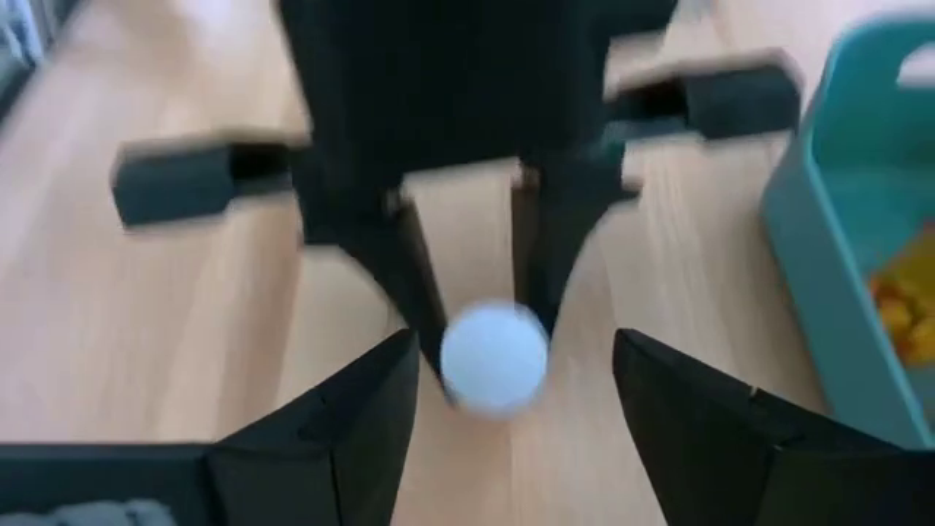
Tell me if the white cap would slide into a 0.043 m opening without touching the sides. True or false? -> true
